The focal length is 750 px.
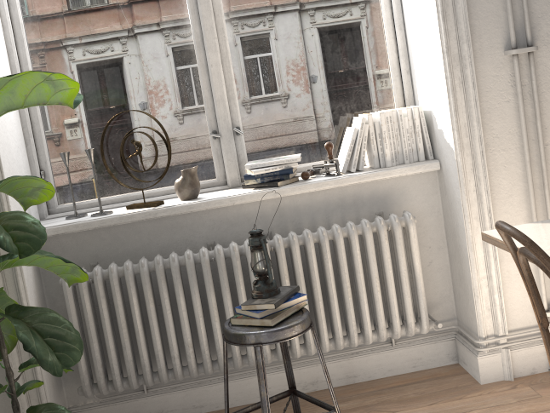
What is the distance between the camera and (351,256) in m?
3.29

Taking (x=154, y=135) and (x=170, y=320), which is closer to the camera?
(x=170, y=320)

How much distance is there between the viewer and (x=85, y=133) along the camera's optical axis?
3411mm

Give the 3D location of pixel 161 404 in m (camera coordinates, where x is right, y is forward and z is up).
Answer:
(-0.50, 3.35, -0.87)

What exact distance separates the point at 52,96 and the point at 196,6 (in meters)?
1.13

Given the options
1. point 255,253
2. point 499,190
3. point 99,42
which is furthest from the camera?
point 99,42

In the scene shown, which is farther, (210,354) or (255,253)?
(210,354)

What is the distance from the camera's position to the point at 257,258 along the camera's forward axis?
2833mm

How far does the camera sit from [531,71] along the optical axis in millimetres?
3041

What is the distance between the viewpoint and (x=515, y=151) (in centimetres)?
312

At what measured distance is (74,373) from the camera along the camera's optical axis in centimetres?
331

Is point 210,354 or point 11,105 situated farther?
point 210,354

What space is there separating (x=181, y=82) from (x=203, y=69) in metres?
0.12

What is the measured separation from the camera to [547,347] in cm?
215

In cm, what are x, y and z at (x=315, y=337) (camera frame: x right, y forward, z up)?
(15, 280, -48)

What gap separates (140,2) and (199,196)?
0.91m

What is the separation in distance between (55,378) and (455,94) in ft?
6.69

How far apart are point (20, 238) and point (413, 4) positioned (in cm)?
196

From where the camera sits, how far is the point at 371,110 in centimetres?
354

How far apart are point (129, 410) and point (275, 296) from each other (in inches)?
39.0

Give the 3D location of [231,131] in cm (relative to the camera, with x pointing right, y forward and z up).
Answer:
(-20, 344, 34)

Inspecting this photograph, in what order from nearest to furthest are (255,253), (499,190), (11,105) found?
(11,105) < (255,253) < (499,190)

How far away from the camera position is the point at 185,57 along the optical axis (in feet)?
11.2
